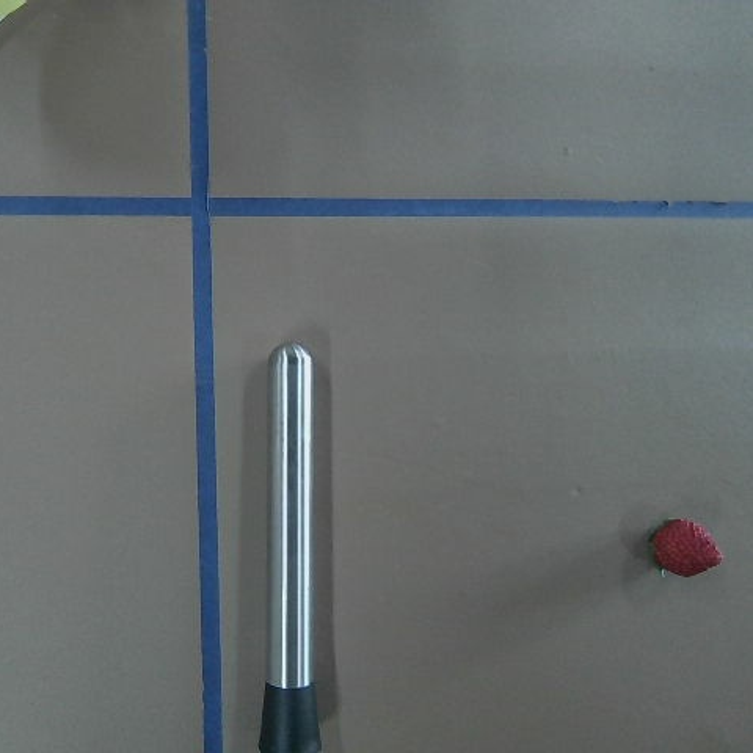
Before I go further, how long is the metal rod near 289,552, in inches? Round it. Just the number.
7
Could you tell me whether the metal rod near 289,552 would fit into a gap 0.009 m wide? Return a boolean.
False
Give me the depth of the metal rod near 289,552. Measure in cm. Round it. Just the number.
37
